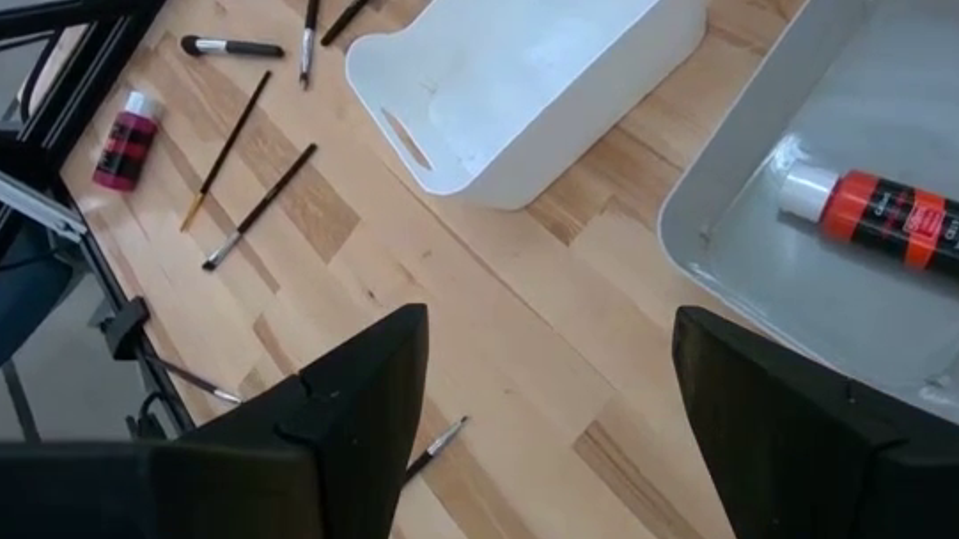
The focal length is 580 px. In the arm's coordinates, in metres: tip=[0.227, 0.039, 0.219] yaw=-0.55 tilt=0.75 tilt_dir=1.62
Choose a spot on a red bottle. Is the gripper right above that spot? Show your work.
Red bottle: pixel (956, 242)
Spot straight below the gripper: (721, 357)
Offset right in the picture ~ 0.104 m
Offset up in the picture ~ 0.046 m
Picture right, in the arm's axes = (cos(yaw), sin(yaw)) = (cos(-0.55), sin(-0.55)) = (0.853, -0.523)
Picture up, in the arm's axes = (-sin(yaw), cos(yaw)) = (0.523, 0.853)
Move = offset right * picture right + offset up * picture up = 0.104 * (0.853, -0.523) + 0.046 * (0.523, 0.853) = (0.113, -0.015) m
Target = tip + move = (0.227, 0.039) + (0.113, -0.015) = (0.340, 0.024) m
Length of the move = sqrt(0.113**2 + (-0.015)**2) = 0.114 m
Lined up (within 0.02 m)? 0.114 >= 0.02, so no
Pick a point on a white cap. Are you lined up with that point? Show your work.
White cap: pixel (810, 181)
Spot straight below the gripper: (721, 357)
Offset right in the picture ~ 0.053 m
Offset up in the picture ~ 0.083 m
Picture right, in the arm's axes = (cos(yaw), sin(yaw)) = (cos(-0.55), sin(-0.55)) = (0.853, -0.523)
Picture up, in the arm's axes = (-sin(yaw), cos(yaw)) = (0.523, 0.853)
Move = offset right * picture right + offset up * picture up = 0.053 * (0.853, -0.523) + 0.083 * (0.523, 0.853) = (0.089, 0.043) m
Target = tip + move = (0.227, 0.039) + (0.089, 0.043) = (0.316, 0.082) m
Length of the move = sqrt(0.089**2 + 0.043**2) = 0.099 m
Lined up (within 0.02 m)? 0.099 >= 0.02, so no
